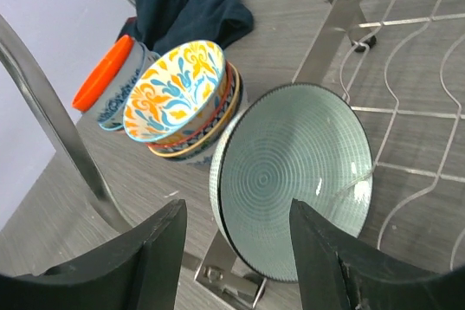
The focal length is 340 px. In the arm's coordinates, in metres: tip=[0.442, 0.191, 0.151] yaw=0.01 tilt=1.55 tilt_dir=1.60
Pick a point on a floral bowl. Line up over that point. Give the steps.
Floral bowl: at (176, 95)
Where the gripper would land: (341, 292)
Offset right in the image ≈ -0.126 m
Offset up in the image ≈ 0.220 m
Image right, in the arm's axes = (cos(yaw), sin(yaw)) = (cos(0.01), sin(0.01)) = (1.000, 0.010)
Image up, in the arm's axes = (-sin(yaw), cos(yaw)) = (-0.010, 1.000)
Move = offset right * image right + offset up * image up = -0.126 * (1.000, 0.010) + 0.220 * (-0.010, 1.000) = (-0.128, 0.219) m
New position = tip + move = (0.442, 0.191) + (-0.128, 0.219) = (0.314, 0.410) m
Length of the move = sqrt((-0.128)^2 + 0.219^2) = 0.254 m
Lined up to begin with (within 0.02 m)? 0.254 >= 0.02, so no
